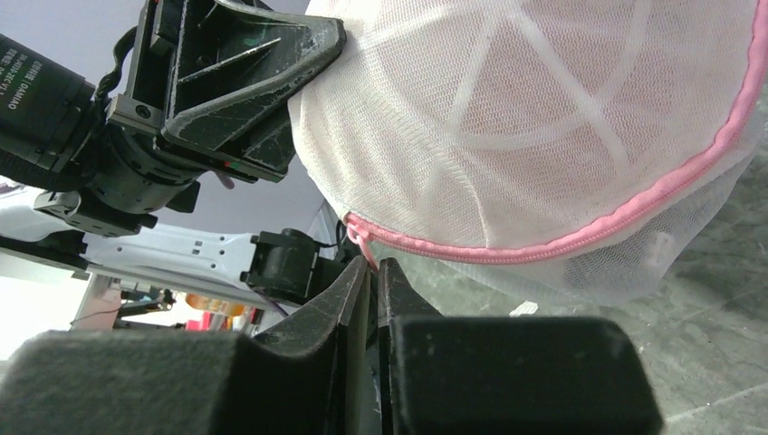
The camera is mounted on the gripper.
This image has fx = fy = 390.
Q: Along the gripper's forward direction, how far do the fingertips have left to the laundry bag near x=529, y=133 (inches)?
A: 0.4
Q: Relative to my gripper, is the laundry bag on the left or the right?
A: right
